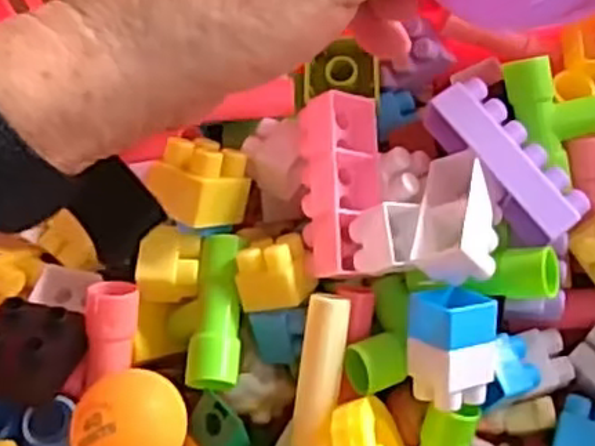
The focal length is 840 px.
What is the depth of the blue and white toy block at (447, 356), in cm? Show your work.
Edges: (452, 287), (452, 411)
True size ≈ 4.5 cm
Size in the image = 411 − 287 = 124 px
Depth = focal length × true size / size in the image = 840 × 4.5 / 124 = 30.5 cm
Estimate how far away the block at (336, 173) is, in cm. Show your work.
Edges: (338, 90), (343, 279)
True size ≈ 7.4 cm
Size in the image = √((343 − 338)² + (279 − 90)²) = 189 px
Depth = focal length × true size / size in the image = 840 × 7.4 / 189 = 32.9 cm
